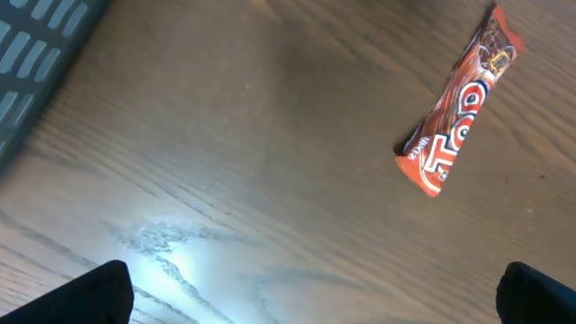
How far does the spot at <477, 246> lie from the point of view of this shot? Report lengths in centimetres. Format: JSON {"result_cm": 35.4}
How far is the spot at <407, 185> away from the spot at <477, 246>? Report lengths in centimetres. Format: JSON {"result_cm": 9.1}
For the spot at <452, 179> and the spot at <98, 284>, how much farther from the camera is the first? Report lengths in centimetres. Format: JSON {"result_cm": 26.4}
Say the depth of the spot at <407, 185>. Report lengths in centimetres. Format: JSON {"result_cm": 34.6}
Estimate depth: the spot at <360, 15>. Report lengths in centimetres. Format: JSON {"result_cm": 33.8}
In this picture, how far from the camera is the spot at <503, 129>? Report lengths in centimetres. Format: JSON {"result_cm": 35.2}
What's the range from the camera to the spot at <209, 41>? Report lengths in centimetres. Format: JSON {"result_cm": 32.9}
